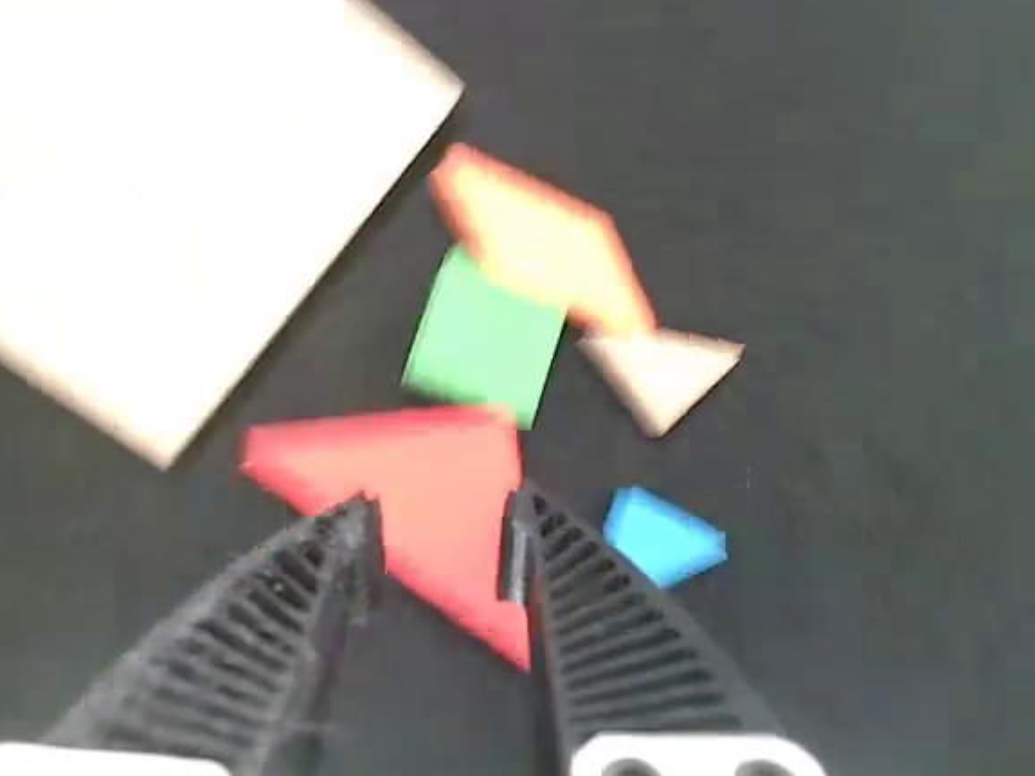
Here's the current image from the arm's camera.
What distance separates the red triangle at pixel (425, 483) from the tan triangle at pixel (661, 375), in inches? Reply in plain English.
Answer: The distance of the red triangle at pixel (425, 483) from the tan triangle at pixel (661, 375) is about 2.9 in.
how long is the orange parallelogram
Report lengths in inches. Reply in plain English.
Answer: The length of the orange parallelogram is about 2.5 in.
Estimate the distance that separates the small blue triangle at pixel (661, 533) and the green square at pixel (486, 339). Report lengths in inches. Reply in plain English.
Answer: A straight line from the small blue triangle at pixel (661, 533) to the green square would be 2.7 in long.
